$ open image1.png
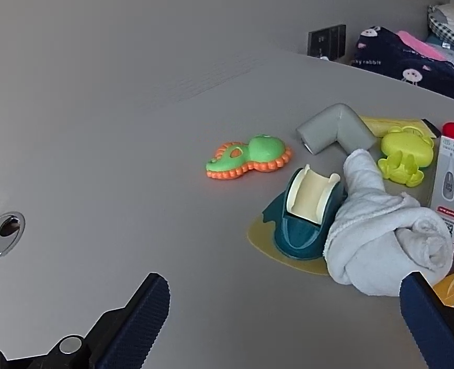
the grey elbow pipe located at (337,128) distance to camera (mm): 304
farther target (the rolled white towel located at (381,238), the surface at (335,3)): surface at (335,3)
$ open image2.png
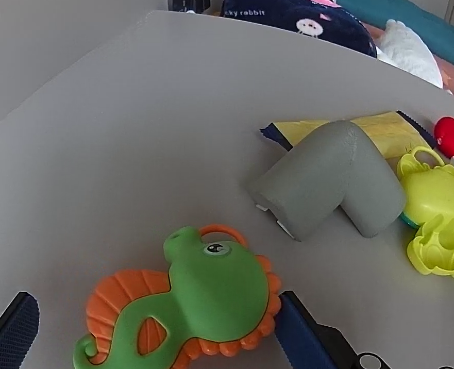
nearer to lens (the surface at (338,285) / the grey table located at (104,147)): surface at (338,285)
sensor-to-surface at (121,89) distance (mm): 224
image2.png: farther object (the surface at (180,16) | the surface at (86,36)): surface at (180,16)
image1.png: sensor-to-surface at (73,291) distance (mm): 214
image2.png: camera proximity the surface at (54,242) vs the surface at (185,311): surface at (185,311)
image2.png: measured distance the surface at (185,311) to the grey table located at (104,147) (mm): 120
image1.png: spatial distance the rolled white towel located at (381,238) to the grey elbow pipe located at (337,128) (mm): 162
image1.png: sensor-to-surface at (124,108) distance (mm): 379
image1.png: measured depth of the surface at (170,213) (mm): 270
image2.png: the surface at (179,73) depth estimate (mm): 249
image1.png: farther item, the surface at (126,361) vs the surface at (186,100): surface at (186,100)
